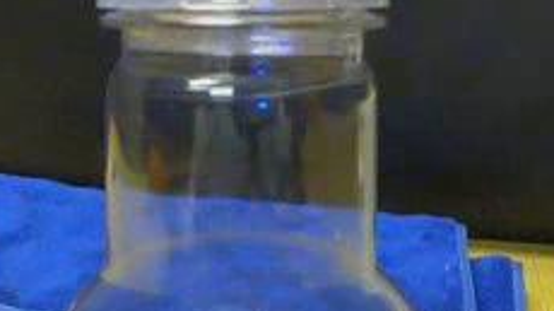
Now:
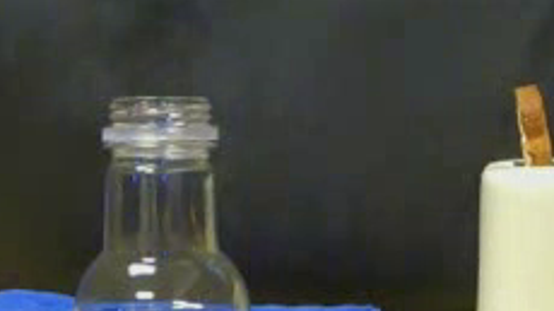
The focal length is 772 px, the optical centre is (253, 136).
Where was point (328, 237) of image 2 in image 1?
[400, 126]
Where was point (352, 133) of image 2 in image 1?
out of view
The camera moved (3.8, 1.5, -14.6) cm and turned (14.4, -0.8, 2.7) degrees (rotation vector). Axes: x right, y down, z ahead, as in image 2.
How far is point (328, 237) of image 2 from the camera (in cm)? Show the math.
Match in image 1: (400, 126)
Lens distortion: too large to triangulate
Depth by eye: about 58.6 cm
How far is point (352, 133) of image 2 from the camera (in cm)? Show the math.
Match in image 1: out of view, so can't triangulate
Depth by eye: about 57.5 cm
